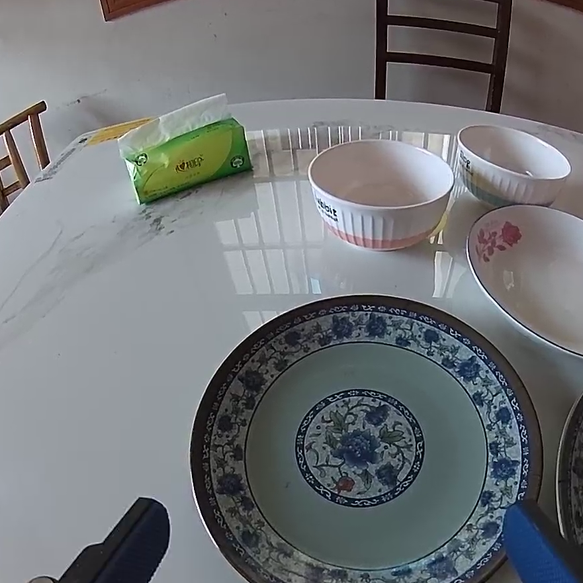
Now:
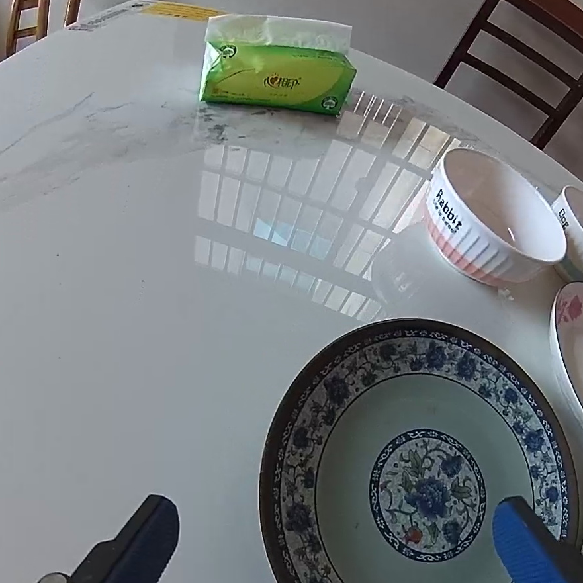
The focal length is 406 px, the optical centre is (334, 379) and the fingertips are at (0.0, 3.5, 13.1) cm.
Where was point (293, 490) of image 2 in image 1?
[223, 463]
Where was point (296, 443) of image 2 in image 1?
[221, 428]
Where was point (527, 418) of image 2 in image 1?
[454, 351]
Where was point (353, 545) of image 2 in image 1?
[285, 501]
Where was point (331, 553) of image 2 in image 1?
[264, 509]
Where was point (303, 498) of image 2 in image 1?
[233, 469]
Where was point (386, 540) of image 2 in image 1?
[318, 492]
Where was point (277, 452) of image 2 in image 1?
[203, 437]
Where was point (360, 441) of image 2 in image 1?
[282, 415]
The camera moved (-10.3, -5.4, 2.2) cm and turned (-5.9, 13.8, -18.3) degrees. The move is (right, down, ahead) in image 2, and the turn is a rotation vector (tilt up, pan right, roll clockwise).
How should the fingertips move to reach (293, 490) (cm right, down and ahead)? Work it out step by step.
Same point in image 1: (223, 463)
Lens distortion: small
Corrected for the turn = (223, 463) rotated by (5.9, -13.8, 18.3) degrees = (95, 368)
Parallax in x = 95 − 293 = -198 px
Pixels from centre = 95 − 334 = -239 px
Depth = (focal length × move right − pixels from centre × move ahead) ÷ parallax = (406 × (-10.3) − (-239) × 2.2) ÷ (-198) = (-4181.8 − (-525.8)) ÷ (-198) = -3656 ÷ (-198) = 18.5 cm
Right of the camera ≈ -1.9 cm
Down from the camera ≈ 5.2 cm
From the fingertips = (right, down, depth) − fingertips = (-1.9, 5.2, 18.5) − (0.0, 3.5, 13.1) = (-1.9, 1.7, 5.4) cm
Between the fingers? no
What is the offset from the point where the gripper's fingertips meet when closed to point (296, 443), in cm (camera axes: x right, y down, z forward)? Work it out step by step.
Same point in image 1: (221, 428)
Lens distortion: small
Corrected for the turn = (221, 428) rotated by (5.9, -13.8, 18.3) degrees = (104, 331)
Parallax in x = 104 − 296 = -192 px
Pixels from centre = 104 − 334 = -230 px
Depth = (focal length × move right − pixels from centre × move ahead) ÷ parallax = (406 × (-10.3) − (-230) × 2.2) ÷ (-192) = (-4181.8 − (-506)) ÷ (-192) = -3675.8 ÷ (-192) = 19.1 cm
Right of the camera = (x − centre x) × depth ÷ focal length = (296 − 334) × 19.1 ÷ 406 = -1.8 cm
Down from the camera = (y − centre y) × depth ÷ focal length = (443 − 379) × 19.1 ÷ 406 = 3.0 cm
From the fingertips = (right, down, depth) − fingertips = (-1.8, 3.0, 19.1) − (0.0, 3.5, 13.1) = (-1.8, -0.5, 6.0) cm
Between the fingers? no
